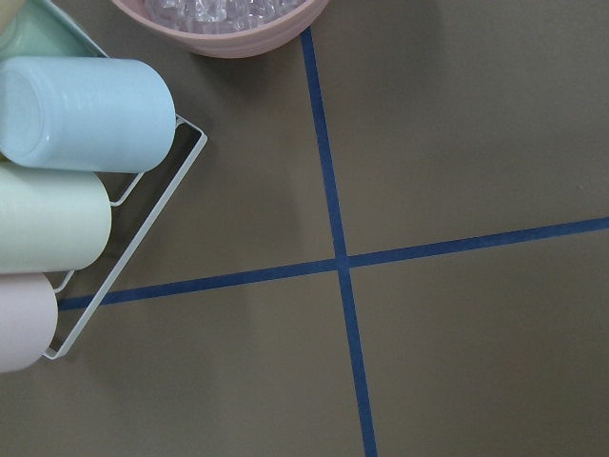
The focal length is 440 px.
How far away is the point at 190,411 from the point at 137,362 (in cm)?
6.1

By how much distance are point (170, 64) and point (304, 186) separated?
16.2 centimetres

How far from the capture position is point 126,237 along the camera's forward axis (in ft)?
1.251

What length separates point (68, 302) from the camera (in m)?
0.379

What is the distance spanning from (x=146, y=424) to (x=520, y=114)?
0.411 m

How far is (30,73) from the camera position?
225 millimetres

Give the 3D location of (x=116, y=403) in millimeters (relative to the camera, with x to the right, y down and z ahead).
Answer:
(-158, 145, 372)

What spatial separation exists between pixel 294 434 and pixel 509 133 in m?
0.310

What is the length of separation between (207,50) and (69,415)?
12.51 inches

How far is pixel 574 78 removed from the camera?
37.8 cm

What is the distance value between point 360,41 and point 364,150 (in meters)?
0.098

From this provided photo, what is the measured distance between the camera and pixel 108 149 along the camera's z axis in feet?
0.857

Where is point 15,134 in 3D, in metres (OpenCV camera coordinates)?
(-0.153, -0.051, 0.233)

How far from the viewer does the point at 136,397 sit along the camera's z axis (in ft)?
1.219

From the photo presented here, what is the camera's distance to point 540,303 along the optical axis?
36.4 centimetres

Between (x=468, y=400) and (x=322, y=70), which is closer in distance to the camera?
(x=468, y=400)

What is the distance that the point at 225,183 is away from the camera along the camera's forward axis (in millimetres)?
383

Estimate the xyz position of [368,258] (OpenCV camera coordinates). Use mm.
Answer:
(54, 23, 373)

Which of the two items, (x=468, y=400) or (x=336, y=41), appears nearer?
(x=468, y=400)

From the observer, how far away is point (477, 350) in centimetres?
36.3
